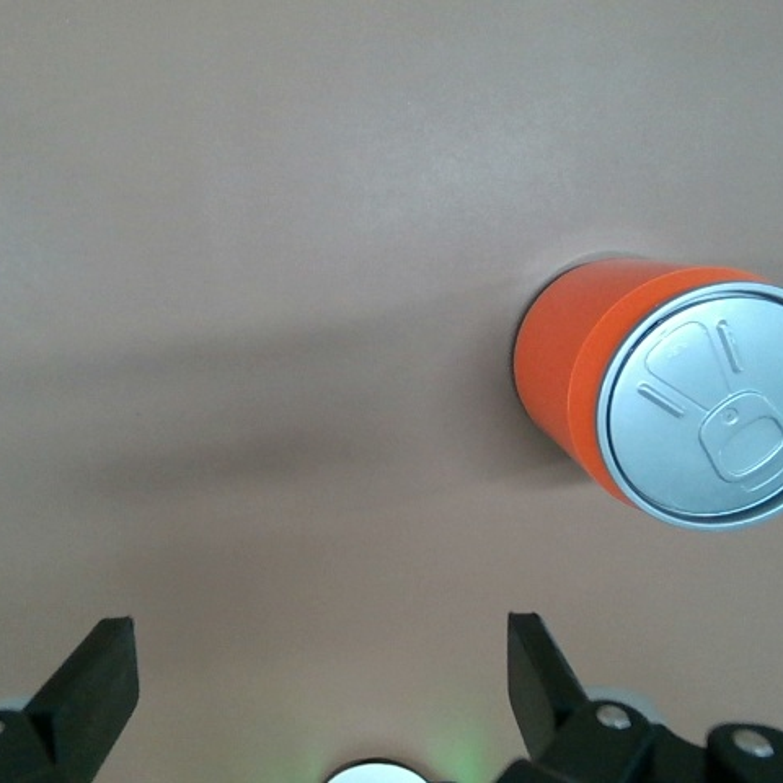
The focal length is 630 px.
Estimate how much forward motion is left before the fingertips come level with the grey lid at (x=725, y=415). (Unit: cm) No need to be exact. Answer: 24 cm.
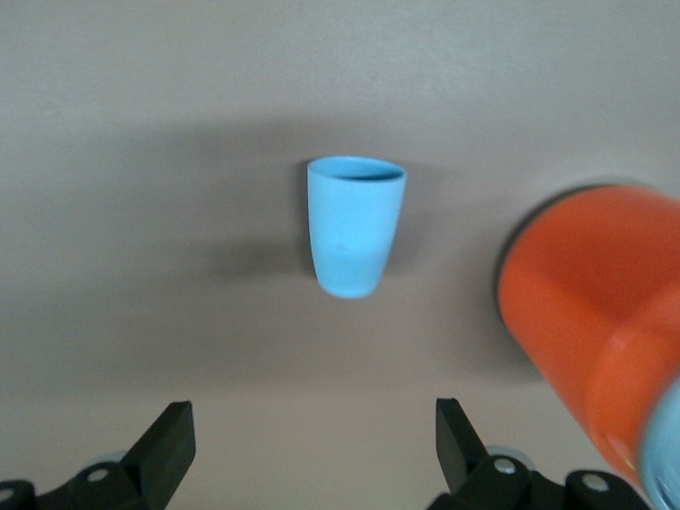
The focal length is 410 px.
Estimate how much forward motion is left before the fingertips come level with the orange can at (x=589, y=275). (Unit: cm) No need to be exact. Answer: 11 cm.
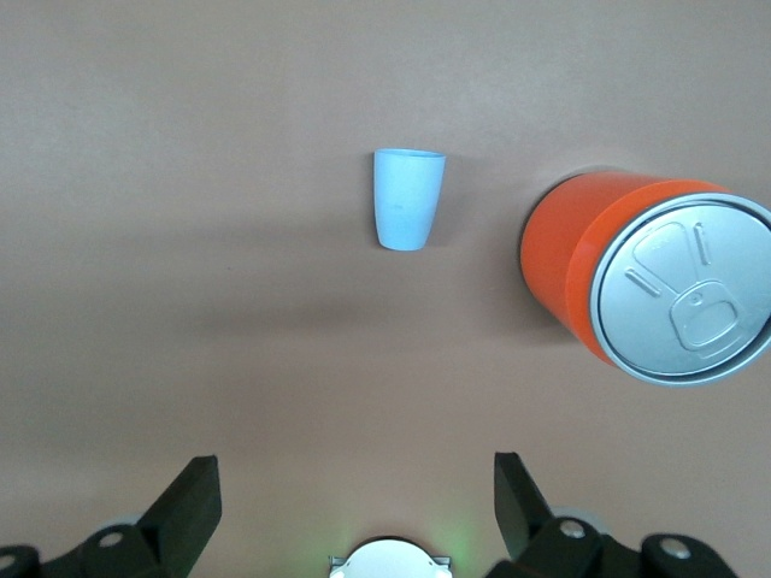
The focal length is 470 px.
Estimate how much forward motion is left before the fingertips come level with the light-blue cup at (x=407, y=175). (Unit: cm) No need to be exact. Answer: 34 cm.
